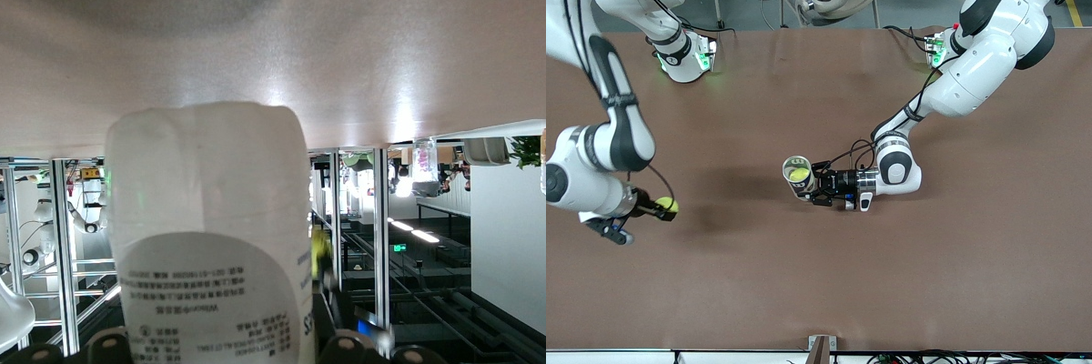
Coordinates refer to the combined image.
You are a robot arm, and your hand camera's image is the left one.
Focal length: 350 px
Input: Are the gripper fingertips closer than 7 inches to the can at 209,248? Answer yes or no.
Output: Yes.
